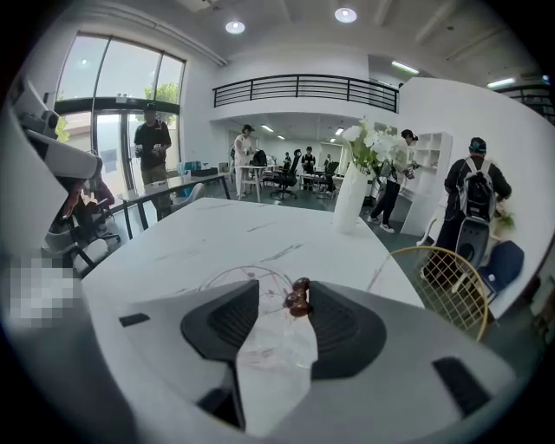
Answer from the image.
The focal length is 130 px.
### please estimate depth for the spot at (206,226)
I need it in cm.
It's 35.4 cm away.

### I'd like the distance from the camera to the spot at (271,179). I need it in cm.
Looks like 305.2 cm.

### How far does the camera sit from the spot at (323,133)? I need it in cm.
That's 477.4 cm.

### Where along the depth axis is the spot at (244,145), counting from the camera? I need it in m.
I'd say 2.553 m.

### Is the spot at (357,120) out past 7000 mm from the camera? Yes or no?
no

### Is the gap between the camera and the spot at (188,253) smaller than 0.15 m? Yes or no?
no

